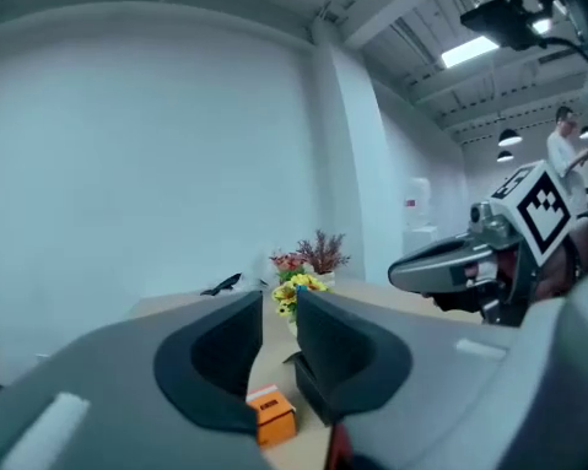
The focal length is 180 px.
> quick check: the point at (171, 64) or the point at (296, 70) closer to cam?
the point at (171, 64)
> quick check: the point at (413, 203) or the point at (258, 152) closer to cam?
the point at (258, 152)
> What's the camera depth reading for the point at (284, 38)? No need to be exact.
roughly 107 centimetres
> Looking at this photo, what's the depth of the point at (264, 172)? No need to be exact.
roughly 109 centimetres
